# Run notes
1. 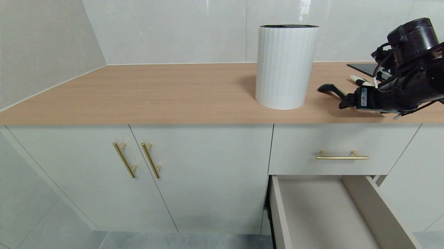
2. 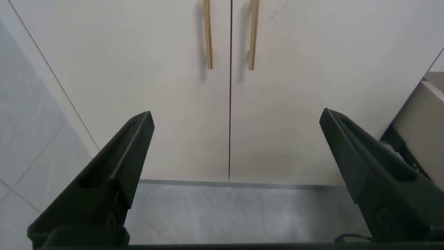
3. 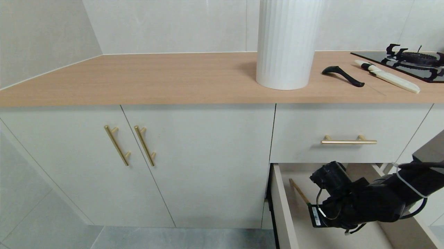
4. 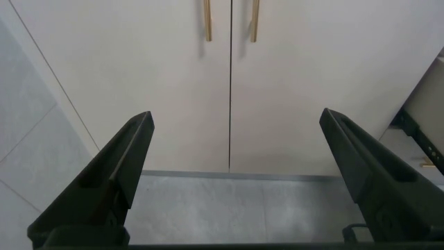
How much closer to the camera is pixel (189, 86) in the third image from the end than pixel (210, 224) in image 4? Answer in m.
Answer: 0.212 m
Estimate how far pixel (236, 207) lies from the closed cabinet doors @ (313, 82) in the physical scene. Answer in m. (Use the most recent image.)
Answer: 0.444 m
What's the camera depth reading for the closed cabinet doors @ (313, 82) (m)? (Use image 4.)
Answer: 0.457 m
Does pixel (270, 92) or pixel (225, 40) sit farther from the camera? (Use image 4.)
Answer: Pixel (270, 92)
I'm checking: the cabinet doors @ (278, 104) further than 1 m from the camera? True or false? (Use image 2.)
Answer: False
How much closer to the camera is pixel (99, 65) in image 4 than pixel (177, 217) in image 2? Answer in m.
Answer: 0.303 m
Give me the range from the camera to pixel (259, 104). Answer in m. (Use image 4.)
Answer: 0.495 m
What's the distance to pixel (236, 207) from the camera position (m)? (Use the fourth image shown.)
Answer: 0.708 m
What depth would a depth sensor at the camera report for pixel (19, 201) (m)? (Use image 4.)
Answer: 0.452 m
